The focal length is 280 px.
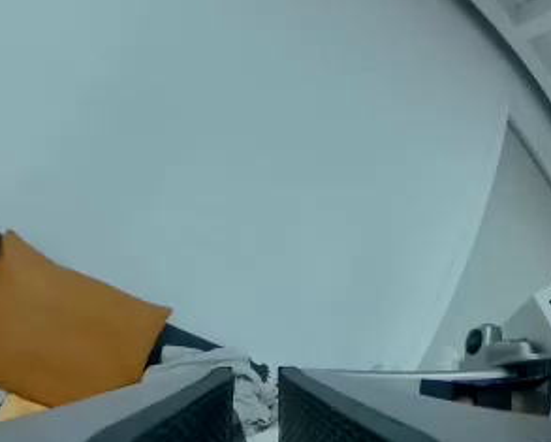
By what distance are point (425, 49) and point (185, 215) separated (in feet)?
4.154

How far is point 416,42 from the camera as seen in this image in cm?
110.6

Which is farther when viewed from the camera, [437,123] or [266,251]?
[437,123]

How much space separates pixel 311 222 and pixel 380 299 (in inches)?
17.35

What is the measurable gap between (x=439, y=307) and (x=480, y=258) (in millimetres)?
349

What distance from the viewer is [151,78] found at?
2.679 feet

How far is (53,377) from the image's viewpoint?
1.725 ft

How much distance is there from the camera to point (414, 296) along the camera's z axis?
1137 mm

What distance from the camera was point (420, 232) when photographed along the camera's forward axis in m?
1.129

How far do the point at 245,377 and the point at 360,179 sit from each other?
0.784 meters

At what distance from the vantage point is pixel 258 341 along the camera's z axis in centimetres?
94.5

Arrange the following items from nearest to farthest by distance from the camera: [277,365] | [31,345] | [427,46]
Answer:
[31,345] < [277,365] < [427,46]

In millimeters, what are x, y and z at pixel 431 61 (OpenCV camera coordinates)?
(719, -731, 1131)

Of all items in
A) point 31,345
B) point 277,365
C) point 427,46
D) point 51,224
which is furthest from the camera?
point 427,46

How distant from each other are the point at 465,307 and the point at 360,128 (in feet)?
3.263

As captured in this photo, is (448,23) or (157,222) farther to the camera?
(448,23)

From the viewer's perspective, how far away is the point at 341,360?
104.5 cm

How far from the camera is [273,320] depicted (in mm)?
958

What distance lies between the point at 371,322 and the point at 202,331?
65.8cm

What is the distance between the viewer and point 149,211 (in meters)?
0.829

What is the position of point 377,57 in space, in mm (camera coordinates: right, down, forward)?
(418, -665, 1045)

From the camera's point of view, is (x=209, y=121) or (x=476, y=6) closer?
(x=209, y=121)

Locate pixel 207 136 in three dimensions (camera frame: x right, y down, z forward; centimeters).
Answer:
(-21.4, -27.3, 87.3)
